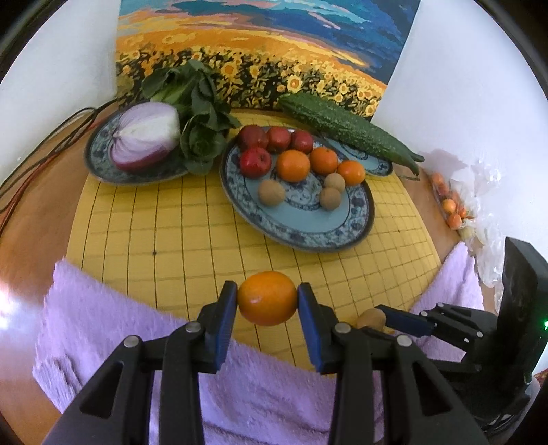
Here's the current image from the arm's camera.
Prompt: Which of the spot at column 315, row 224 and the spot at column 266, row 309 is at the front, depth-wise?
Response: spot at column 266, row 309

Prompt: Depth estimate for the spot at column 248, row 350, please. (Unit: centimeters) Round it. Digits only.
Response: 13

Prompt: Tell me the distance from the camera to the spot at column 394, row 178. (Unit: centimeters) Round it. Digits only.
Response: 31

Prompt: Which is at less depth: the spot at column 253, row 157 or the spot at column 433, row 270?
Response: spot at column 253, row 157

